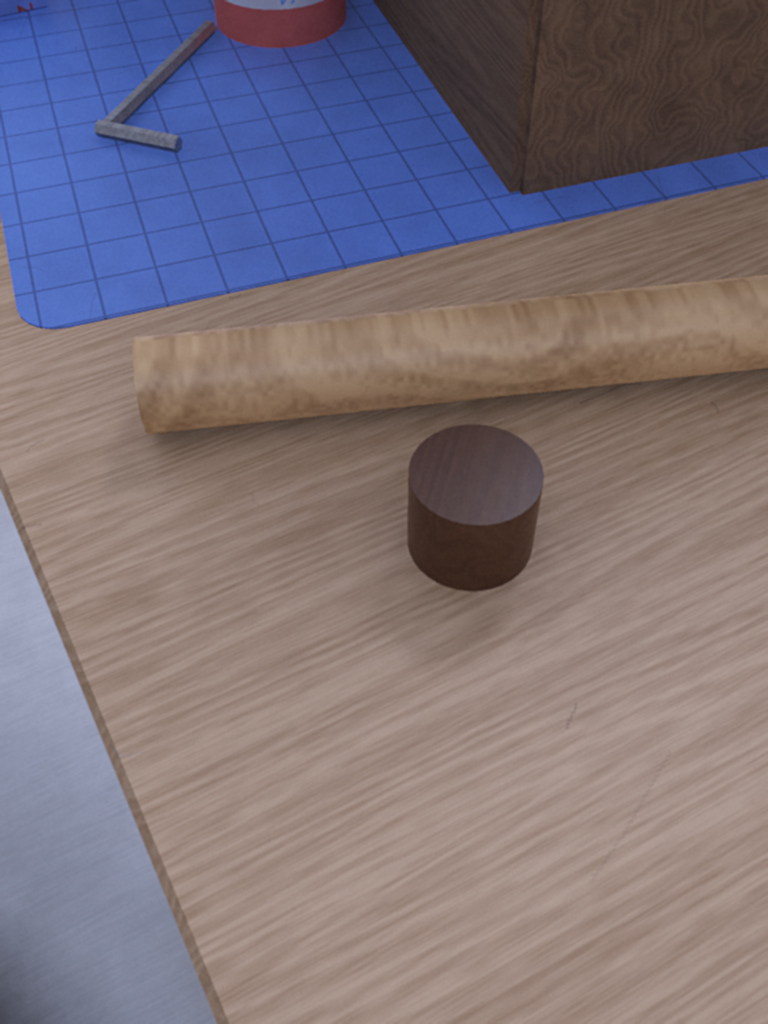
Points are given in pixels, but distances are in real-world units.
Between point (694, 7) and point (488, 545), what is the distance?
19.2cm

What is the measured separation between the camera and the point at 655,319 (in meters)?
0.26

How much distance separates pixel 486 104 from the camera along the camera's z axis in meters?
0.34

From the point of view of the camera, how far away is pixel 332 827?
20.2 cm

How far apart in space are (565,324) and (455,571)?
7.4 centimetres

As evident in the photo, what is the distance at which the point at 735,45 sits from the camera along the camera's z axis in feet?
1.06

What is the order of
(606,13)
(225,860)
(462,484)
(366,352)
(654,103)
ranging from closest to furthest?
(225,860), (462,484), (366,352), (606,13), (654,103)

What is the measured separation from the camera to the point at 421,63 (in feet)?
1.29

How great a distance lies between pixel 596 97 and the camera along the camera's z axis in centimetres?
32.0

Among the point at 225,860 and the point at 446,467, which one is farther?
the point at 446,467

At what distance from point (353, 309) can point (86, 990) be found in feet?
3.12

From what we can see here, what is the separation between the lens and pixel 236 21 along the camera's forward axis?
0.40m

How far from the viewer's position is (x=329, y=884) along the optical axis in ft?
0.64

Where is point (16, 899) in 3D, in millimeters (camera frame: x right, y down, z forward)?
(-390, 411, 1088)

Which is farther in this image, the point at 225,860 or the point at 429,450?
the point at 429,450

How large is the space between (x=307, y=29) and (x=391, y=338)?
0.21 m

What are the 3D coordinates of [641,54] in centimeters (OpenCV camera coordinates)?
(7.9, -14.0, 31.4)

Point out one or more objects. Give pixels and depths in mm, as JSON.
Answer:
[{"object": "cylinder", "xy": [473, 506], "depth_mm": 223}]
